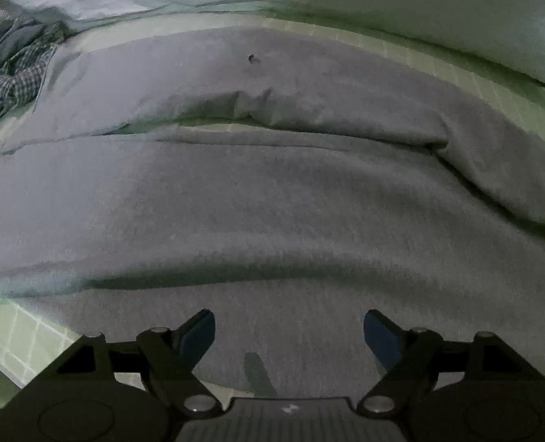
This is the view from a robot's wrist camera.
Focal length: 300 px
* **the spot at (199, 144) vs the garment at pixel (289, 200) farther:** the spot at (199, 144)
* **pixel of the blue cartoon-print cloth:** not in the image
